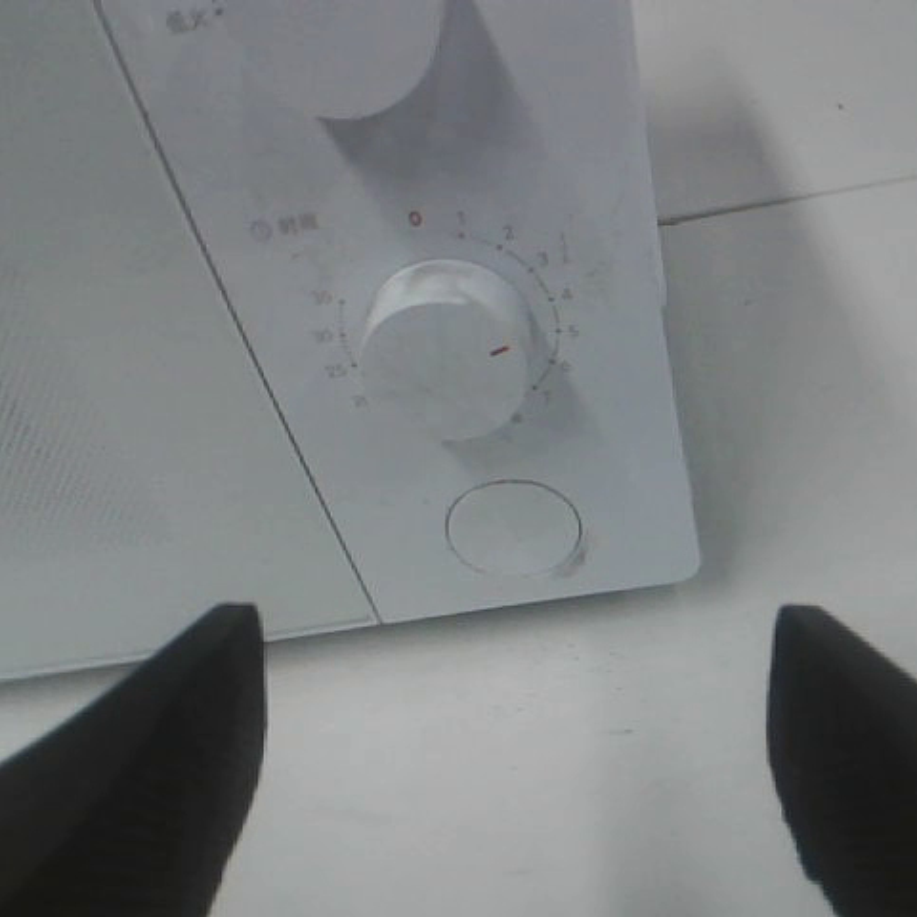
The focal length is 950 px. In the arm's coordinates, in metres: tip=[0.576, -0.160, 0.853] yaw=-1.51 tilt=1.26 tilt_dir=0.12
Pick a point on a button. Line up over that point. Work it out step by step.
Button: pixel (514, 532)
Going straight down, the gripper lands: below the picture
Offset right in the picture ≈ -0.013 m
Offset up in the picture ≈ 0.104 m
Picture right, in the arm's axes = (cos(yaw), sin(yaw)) = (cos(-1.51), sin(-1.51)) = (0.061, -0.998)
Picture up, in the arm's axes = (-sin(yaw), cos(yaw)) = (0.998, 0.061)
Move = offset right × picture right + offset up × picture up = -0.013 × (0.061, -0.998) + 0.104 × (0.998, 0.061) = (0.103, 0.019) m
Goal = tip + move = (0.576, -0.160) + (0.103, 0.019) = (0.679, -0.141) m
Length of the move = √(0.103² + 0.019²) = 0.105 m
Lined up before moving (within 0.02 m)? 0.105 ≥ 0.02, so no
